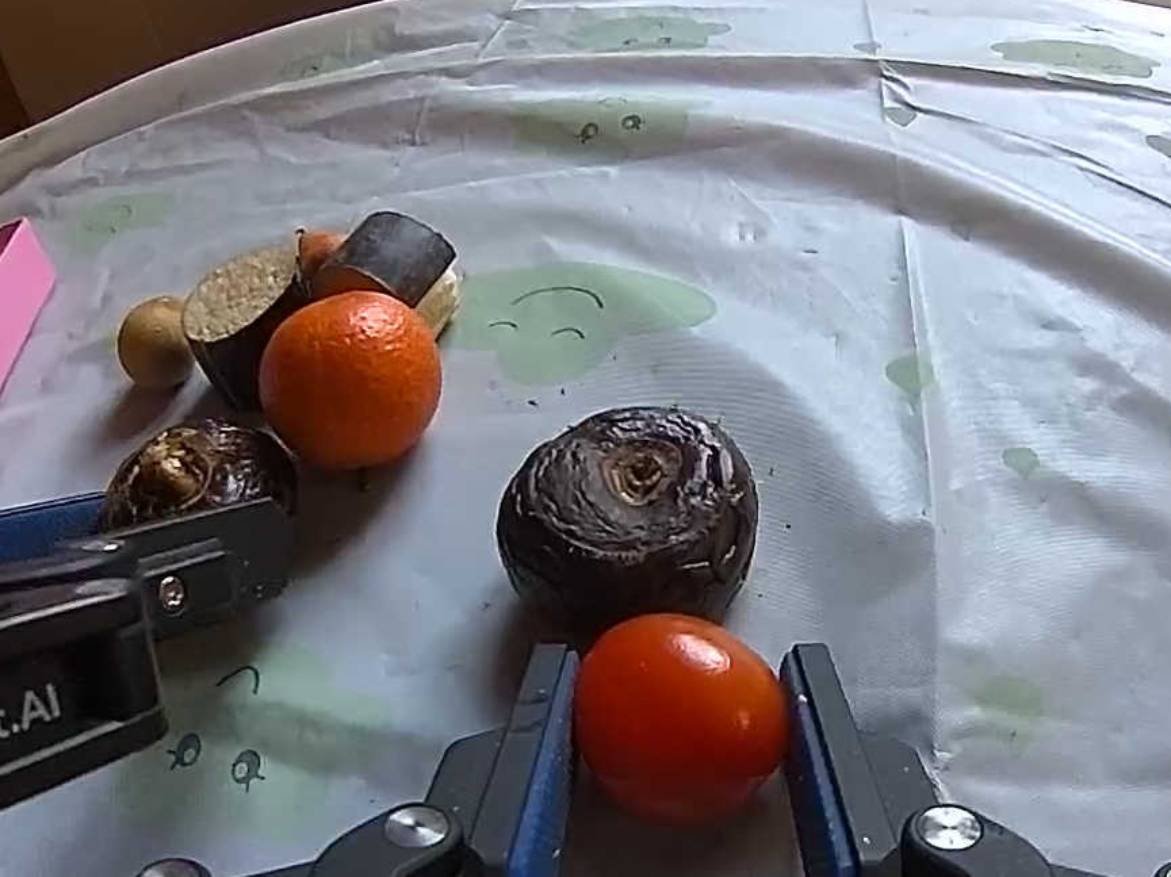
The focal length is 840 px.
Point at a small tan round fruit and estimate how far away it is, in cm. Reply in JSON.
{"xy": [152, 333], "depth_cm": 19.2}
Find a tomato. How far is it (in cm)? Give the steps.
Location: (678, 712)
Edge pixels: (598, 639), (753, 794)
Span in pixels = √((753 - 598)² + (794 - 639)²) = 219 px
Real span ≈ 3.0 cm
Depth = focal length × real span / span in pixels = 840 × 3.0 / 219 = 11.5 cm
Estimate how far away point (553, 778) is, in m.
0.094
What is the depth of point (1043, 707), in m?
0.119
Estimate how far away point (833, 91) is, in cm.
27.0
